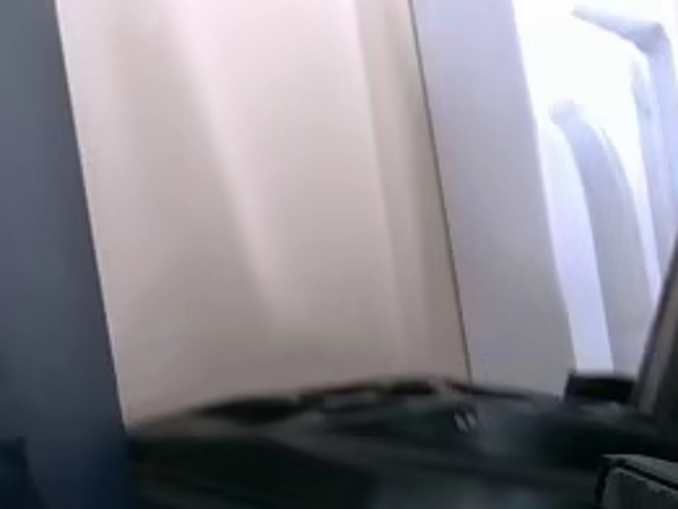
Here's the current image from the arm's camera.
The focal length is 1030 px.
Operator: How far from the camera would you say the point at <107, 320> is?
Robot: I'd estimate 5.1 inches.
Operator: Please report how much more distance separates the camera from the point at <149, 29> than from the point at <326, 427>.
Robot: 1.3 inches behind.
Operator: Please determine whether the point at <331, 53> is closer to the camera than the point at <266, 497>. Answer yes or no.
Robot: No.
Operator: I want to know how far the point at <149, 29> is from the point at <266, 497>.
Robot: ~2.8 inches
Operator: From the camera, how far is the point at <648, 107>?
Robot: 11.1 inches.
Operator: Please tell me the depth of the point at <193, 63> as seen from the camera.
Robot: About 6.2 inches.
Operator: What is the Euclidean distance between the point at <193, 63> and the point at <326, 427>?
Robot: roughly 2.6 inches
